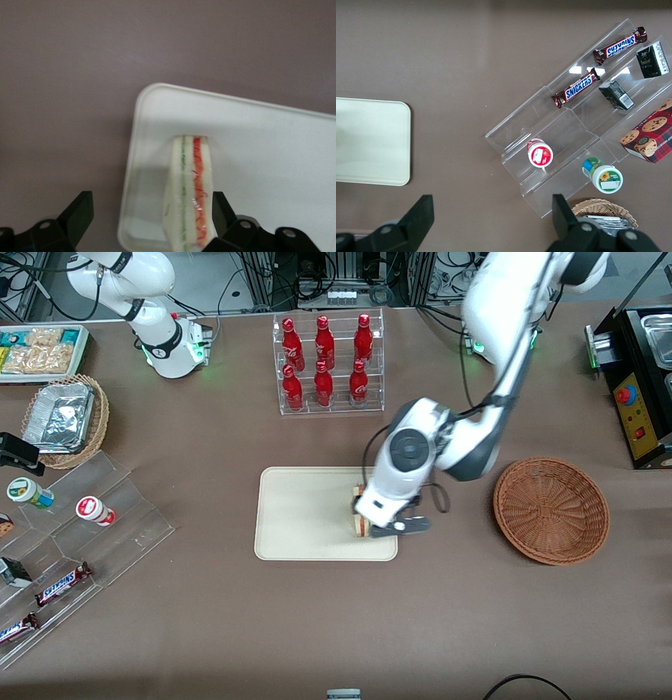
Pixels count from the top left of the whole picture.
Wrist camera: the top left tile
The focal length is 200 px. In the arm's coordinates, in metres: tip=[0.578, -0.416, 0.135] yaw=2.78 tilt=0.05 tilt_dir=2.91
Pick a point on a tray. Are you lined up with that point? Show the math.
Tray: pixel (262, 136)
Where the gripper would land: (156, 150)
Offset right in the image ≈ 0.159 m
Offset up in the image ≈ 0.015 m
Image right, in the arm's axes = (cos(yaw), sin(yaw)) = (cos(2.78), sin(2.78)) = (-0.935, 0.354)
Image up, in the arm's axes = (-sin(yaw), cos(yaw)) = (-0.354, -0.935)
Move = offset right × image right + offset up × image up = 0.159 × (-0.935, 0.354) + 0.015 × (-0.354, -0.935) = (-0.154, 0.042) m
Target = tip + move = (0.578, -0.416) + (-0.154, 0.042) = (0.424, -0.374) m
Distance to move = √((-0.154)² + 0.042²) = 0.160 m
Lined up (within 0.02 m)? 0.160 ≥ 0.02, so no
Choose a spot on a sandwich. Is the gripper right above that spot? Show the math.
Sandwich: pixel (190, 194)
Where the gripper would land: (156, 150)
Offset right in the image ≈ 0.040 m
Offset up in the image ≈ -0.037 m
Image right, in the arm's axes = (cos(yaw), sin(yaw)) = (cos(2.78), sin(2.78)) = (-0.935, 0.354)
Image up, in the arm's axes = (-sin(yaw), cos(yaw)) = (-0.354, -0.935)
Move = offset right × image right + offset up × image up = 0.040 × (-0.935, 0.354) + (-0.037) × (-0.354, -0.935) = (-0.024, 0.049) m
Target = tip + move = (0.578, -0.416) + (-0.024, 0.049) = (0.554, -0.367) m
Distance to move = √((-0.024)² + 0.049²) = 0.055 m
Lined up (within 0.02 m)? 0.055 ≥ 0.02, so no
